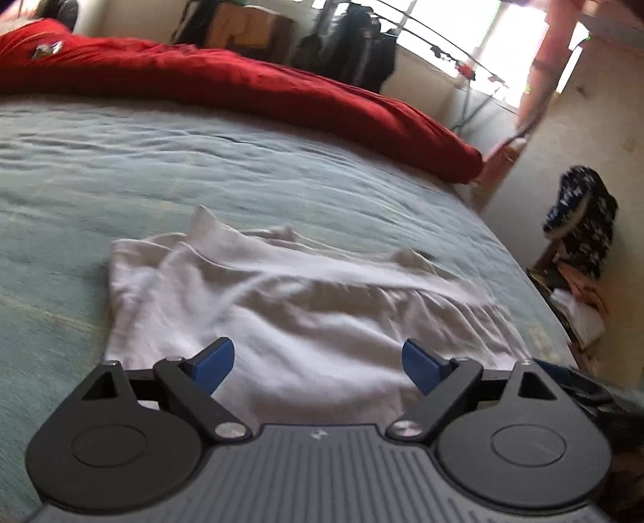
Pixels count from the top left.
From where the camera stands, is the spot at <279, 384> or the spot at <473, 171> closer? the spot at <279, 384>
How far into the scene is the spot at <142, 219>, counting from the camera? 236 mm
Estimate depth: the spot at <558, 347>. 408 mm
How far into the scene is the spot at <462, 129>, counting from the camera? 2143 mm
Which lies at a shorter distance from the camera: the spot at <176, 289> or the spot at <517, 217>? the spot at <176, 289>
